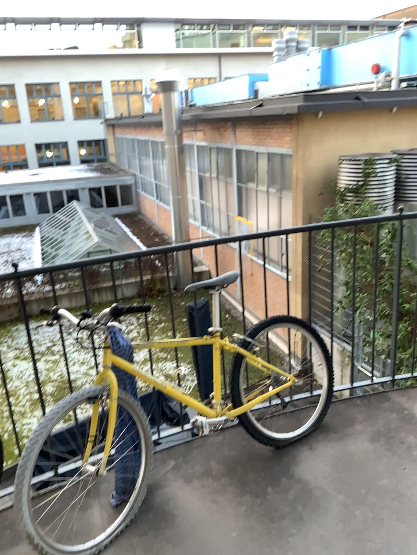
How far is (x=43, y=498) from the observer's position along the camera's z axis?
174 centimetres

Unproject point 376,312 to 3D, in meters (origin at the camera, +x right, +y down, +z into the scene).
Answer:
(0.93, 0.23, 2.57)

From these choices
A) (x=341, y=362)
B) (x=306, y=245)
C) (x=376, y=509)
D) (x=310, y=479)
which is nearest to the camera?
(x=376, y=509)

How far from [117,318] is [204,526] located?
2.97 feet

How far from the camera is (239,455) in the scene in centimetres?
223

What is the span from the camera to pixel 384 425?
2.39 meters

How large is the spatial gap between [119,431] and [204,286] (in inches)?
29.0

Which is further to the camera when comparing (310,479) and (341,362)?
(341,362)

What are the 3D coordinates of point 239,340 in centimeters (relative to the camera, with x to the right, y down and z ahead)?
(16, 34, 230)

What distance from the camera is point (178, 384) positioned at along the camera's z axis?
2.09 m

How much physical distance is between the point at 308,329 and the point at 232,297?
470mm

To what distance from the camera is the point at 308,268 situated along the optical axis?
2398 mm

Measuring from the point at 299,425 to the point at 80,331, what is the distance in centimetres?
128

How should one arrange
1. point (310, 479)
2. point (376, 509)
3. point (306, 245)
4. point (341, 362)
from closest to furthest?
point (376, 509) < point (310, 479) < point (306, 245) < point (341, 362)

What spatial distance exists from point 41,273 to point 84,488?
87cm

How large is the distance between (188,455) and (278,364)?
627 mm

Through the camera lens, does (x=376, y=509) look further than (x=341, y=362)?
No

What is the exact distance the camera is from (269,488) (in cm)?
203

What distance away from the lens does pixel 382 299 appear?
2547 mm

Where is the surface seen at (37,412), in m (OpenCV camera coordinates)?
(-0.70, 0.58, 1.90)

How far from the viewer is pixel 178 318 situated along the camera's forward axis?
210 cm

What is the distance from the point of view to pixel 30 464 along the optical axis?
159 centimetres
